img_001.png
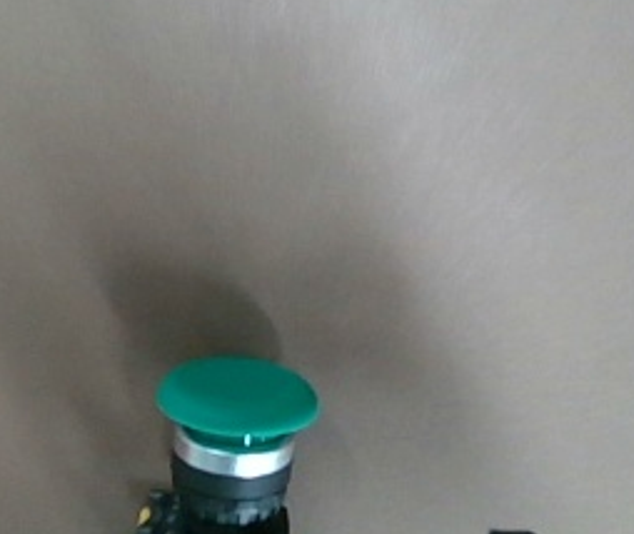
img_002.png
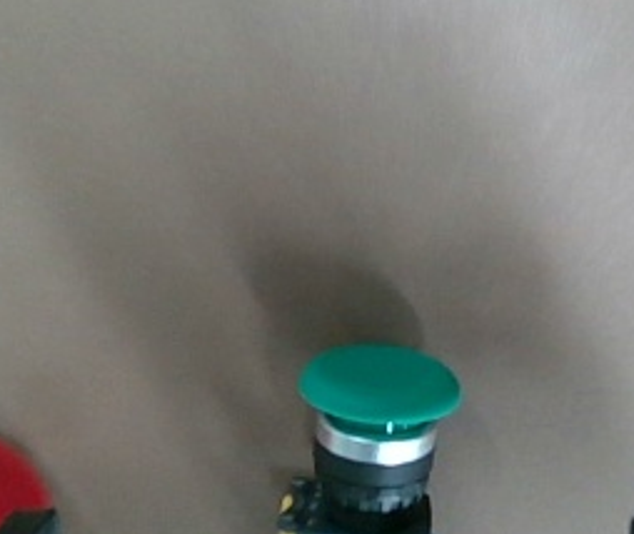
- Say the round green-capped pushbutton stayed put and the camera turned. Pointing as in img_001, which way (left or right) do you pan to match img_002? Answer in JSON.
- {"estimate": "left"}
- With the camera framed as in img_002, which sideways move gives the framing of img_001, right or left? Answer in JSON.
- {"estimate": "right"}
